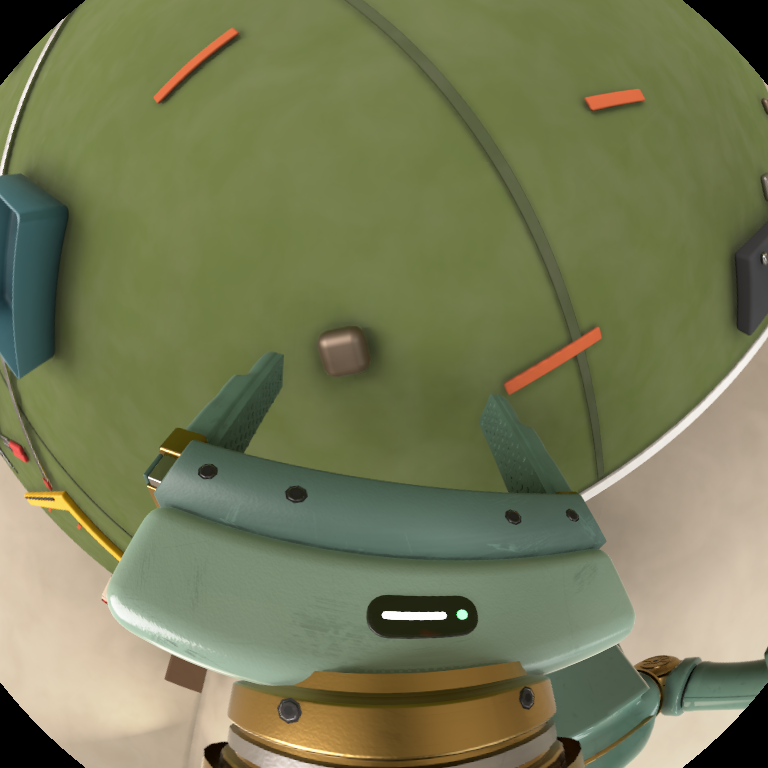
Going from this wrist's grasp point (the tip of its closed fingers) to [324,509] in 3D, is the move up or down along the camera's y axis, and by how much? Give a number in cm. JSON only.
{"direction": "down", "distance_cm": 2.2}

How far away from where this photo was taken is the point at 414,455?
0.681ft

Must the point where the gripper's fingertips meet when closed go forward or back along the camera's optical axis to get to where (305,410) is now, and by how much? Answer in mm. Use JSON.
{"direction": "forward", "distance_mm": 37}

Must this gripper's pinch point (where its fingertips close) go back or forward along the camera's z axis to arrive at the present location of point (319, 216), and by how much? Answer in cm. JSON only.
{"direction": "back", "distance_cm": 1.9}

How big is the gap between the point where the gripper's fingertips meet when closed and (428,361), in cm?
3.6

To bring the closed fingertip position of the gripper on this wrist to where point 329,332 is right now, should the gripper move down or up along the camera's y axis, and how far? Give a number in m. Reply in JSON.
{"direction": "up", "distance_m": 0.031}

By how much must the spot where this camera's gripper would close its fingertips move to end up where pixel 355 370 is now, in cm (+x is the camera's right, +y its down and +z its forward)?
(-1.7, -1.1, 0.7)

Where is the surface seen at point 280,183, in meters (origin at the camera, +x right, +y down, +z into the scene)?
(-0.055, -0.107, 0.124)

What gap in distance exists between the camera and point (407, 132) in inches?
4.40

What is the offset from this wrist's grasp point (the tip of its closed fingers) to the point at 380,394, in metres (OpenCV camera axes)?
(-0.004, 0.003, 0.031)

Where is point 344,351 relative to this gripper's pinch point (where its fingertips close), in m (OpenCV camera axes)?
(-0.023, -0.021, 0.000)

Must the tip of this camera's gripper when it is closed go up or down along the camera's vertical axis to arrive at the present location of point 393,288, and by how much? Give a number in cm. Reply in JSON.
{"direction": "up", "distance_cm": 5.5}

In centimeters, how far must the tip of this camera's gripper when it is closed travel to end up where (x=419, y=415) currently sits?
4.8

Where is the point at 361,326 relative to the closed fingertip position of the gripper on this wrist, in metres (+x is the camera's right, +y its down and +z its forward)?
(-0.014, -0.036, 0.011)

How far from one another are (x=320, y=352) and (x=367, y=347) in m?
0.026

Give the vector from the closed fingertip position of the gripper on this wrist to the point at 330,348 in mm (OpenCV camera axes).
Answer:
(-30, -22, 0)

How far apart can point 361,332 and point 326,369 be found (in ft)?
0.093

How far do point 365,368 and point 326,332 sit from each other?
2.9 cm

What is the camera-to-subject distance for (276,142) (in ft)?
0.368

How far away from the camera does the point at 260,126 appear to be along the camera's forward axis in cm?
10.6
